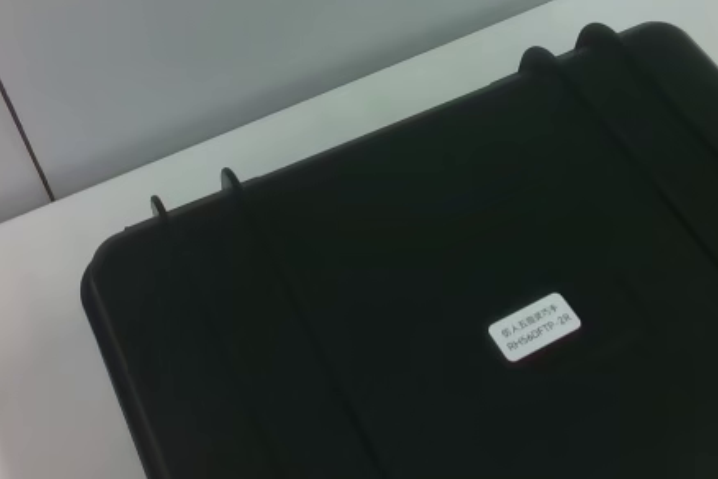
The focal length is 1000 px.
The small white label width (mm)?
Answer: 15
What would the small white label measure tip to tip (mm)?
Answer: 28
